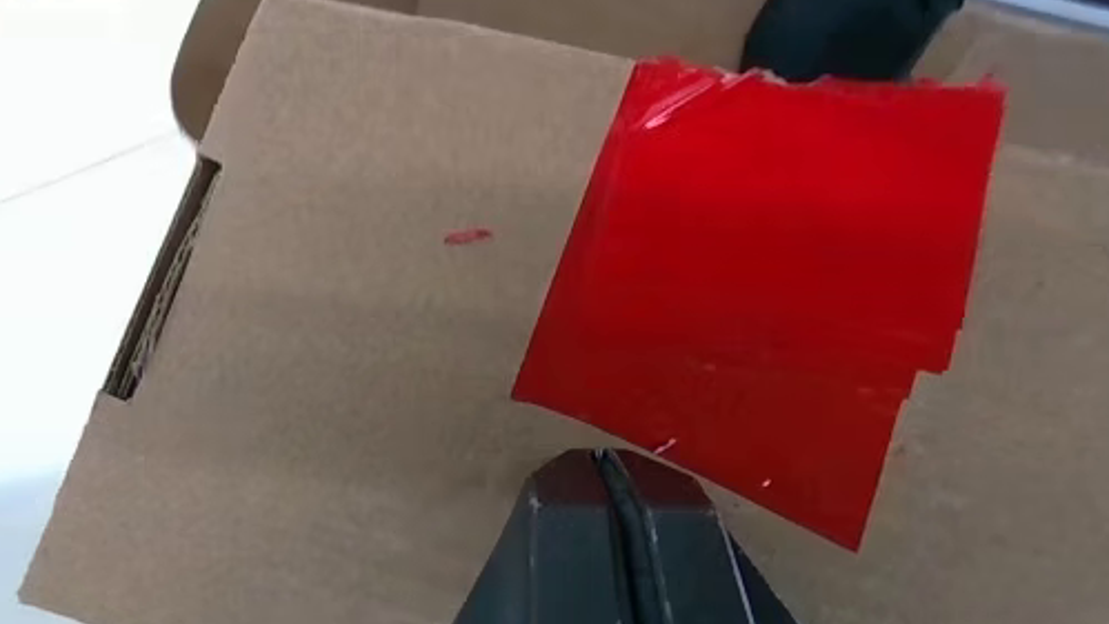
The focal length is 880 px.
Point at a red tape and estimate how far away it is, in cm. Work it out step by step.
Position in the image: (763, 278)
Opposite edges: (586, 194), (956, 330)
Size in the image = sqrt((956 - 586)^2 + (330 - 194)^2) = 394 px
True size: about 4.4 cm
Distance = focal length * true size / size in the image = 880 * 4.4 / 394 = 9.8 cm
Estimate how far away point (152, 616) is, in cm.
9.6
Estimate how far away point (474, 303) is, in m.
0.103
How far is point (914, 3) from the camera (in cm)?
15.9
